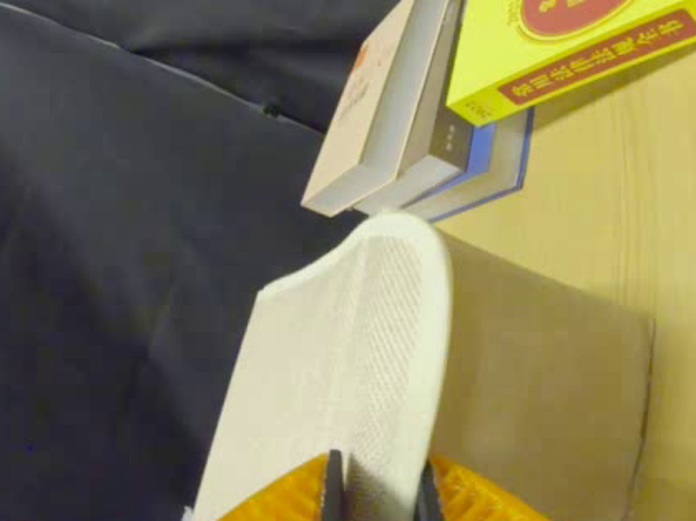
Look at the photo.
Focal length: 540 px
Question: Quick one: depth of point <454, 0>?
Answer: 52.2 centimetres

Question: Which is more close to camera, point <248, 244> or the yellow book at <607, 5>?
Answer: the yellow book at <607, 5>

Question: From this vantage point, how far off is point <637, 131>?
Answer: 31.5 centimetres

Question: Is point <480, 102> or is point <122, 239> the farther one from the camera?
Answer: point <122, 239>

